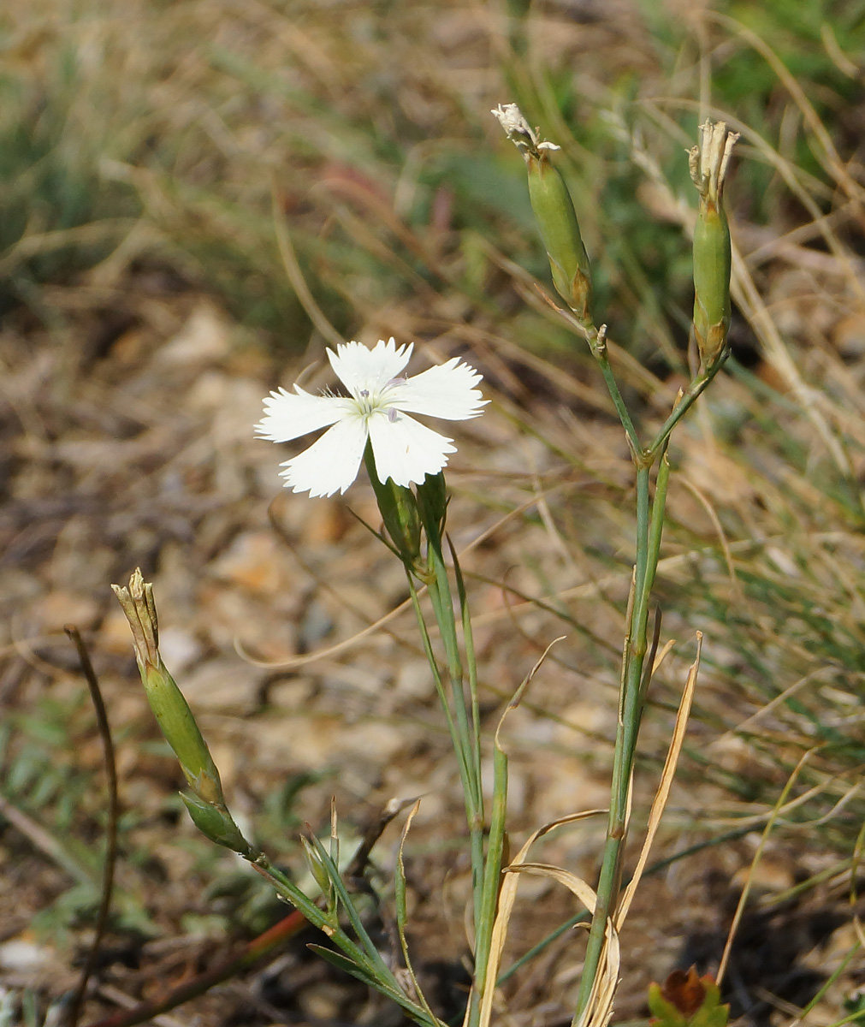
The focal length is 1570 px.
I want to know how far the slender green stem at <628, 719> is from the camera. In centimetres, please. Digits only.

18.3

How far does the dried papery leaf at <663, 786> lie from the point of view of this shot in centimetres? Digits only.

19.6

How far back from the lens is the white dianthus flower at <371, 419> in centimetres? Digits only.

18.3

